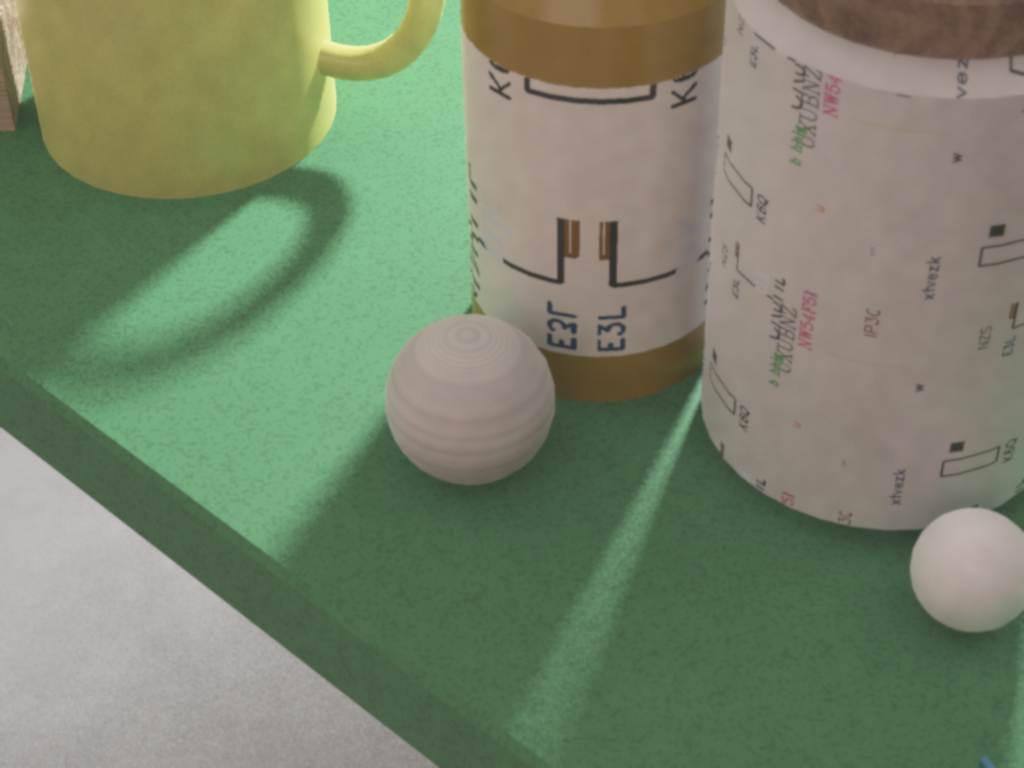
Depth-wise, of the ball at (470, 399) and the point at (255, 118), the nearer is the ball at (470, 399).
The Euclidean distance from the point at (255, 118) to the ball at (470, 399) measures 145 mm.
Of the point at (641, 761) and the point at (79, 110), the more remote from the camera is the point at (79, 110).
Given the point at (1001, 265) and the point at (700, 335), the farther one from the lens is the point at (700, 335).
